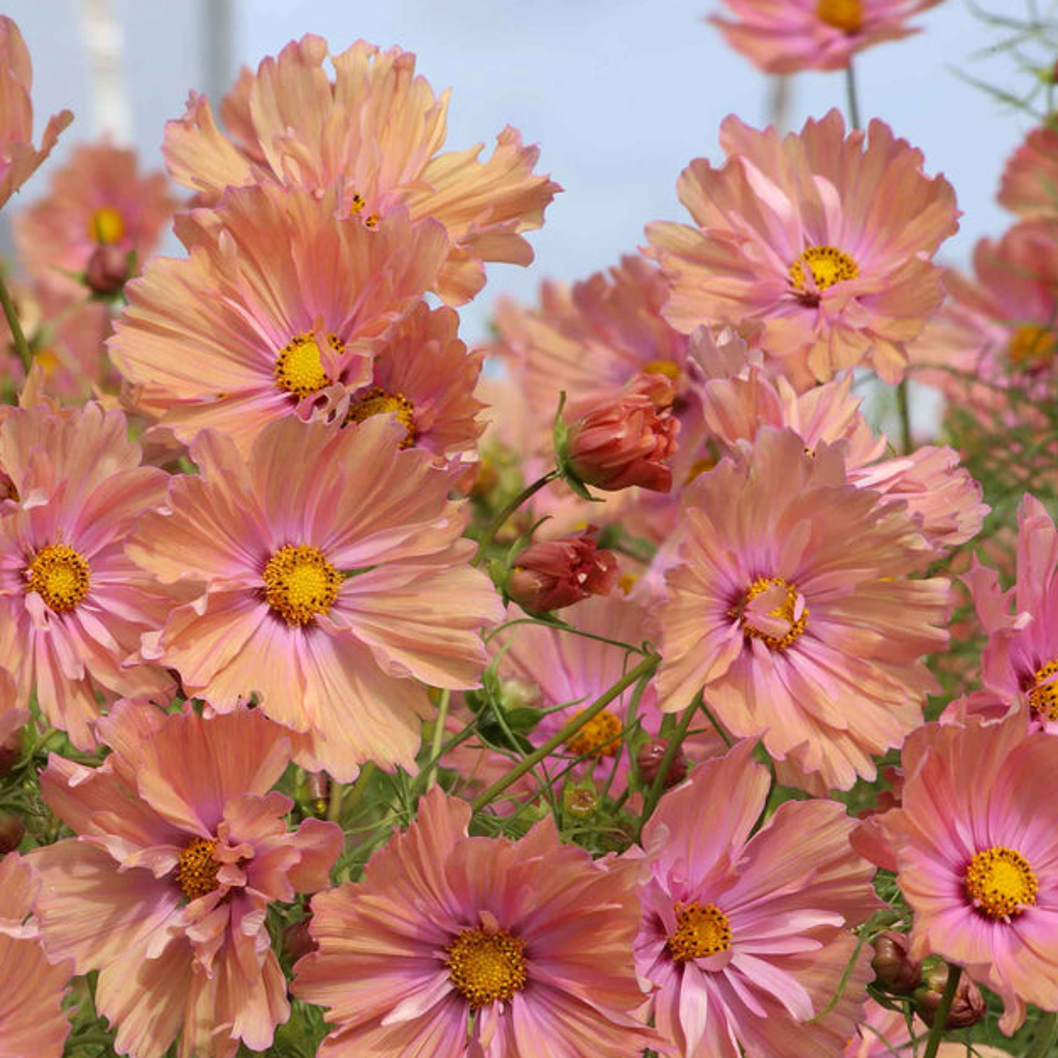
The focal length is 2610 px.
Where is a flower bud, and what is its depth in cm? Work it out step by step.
Pixel: (626, 440)
Endpoints: (577, 480), (671, 398)
Size in pixels = √((671 - 577)² + (480 - 398)²) = 125 px
True size ≈ 2.5 cm
Distance = focal length × true size / size in pixels = 2610 × 2.5 / 125 = 52.2 cm
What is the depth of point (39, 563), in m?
0.49
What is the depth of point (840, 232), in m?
0.58
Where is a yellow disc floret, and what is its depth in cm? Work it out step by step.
Pixel: (1001, 883)
Endpoints: (972, 859), (1028, 906)
Size in pixels = √((1028 - 972)² + (906 - 859)²) = 73 px
True size ≈ 1.4 cm
Distance = focal length × true size / size in pixels = 2610 × 1.4 / 73 = 50.1 cm
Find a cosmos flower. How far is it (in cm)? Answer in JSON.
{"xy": [749, 937], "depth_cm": 49.9}
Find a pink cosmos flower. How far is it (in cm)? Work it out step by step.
Pixel: (365, 152)
Endpoints: (193, 95), (541, 213)
Size in pixels = √((541 - 193)² + (213 - 95)²) = 367 px
True size ≈ 7.6 cm
Distance = focal length × true size / size in pixels = 2610 × 7.6 / 367 = 54.0 cm
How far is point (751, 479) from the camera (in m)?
0.49
